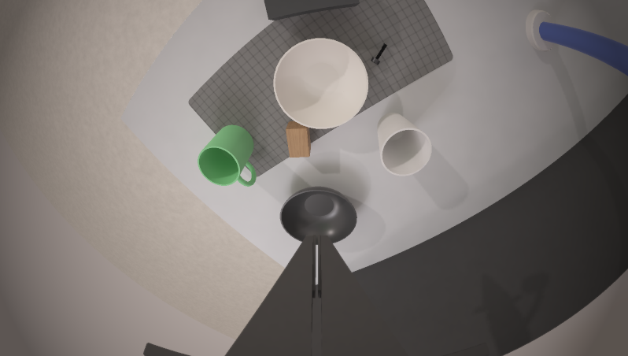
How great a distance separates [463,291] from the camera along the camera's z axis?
1.464 feet

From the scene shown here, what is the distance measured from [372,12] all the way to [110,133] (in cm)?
219.6

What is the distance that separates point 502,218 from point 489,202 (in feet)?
0.201

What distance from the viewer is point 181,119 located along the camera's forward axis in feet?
1.493

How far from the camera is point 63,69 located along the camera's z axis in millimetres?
1151

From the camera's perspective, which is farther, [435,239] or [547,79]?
[435,239]

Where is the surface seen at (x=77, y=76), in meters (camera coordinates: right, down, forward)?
(-2.008, -0.859, 1.206)

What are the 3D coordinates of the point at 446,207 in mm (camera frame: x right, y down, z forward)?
(341, 77, 554)

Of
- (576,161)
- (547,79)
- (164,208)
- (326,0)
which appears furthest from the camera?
(164,208)

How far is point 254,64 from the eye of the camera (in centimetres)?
39.0

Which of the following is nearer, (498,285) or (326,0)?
(326,0)

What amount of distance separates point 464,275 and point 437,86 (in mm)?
436

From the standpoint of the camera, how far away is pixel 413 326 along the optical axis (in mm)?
468

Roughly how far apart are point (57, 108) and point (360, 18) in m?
2.881

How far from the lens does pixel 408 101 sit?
1.354 ft

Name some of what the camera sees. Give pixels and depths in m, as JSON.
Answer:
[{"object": "cup", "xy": [402, 145], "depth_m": 0.435}, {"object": "block", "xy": [298, 139], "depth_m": 0.429}, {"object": "bolt", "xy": [378, 55], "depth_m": 0.360}, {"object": "mug", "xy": [223, 162], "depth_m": 0.480}, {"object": "bowl", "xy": [320, 83], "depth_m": 0.402}]

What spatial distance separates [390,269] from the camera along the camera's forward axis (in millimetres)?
637

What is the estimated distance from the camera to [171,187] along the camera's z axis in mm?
1809
